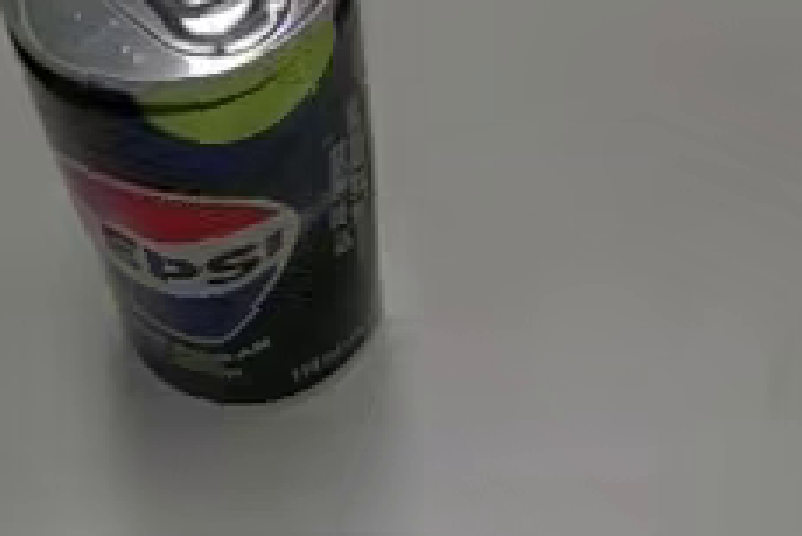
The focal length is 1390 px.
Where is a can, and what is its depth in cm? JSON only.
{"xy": [194, 50], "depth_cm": 18.5}
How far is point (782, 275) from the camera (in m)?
0.274
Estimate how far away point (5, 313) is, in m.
0.272
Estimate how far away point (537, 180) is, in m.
0.291
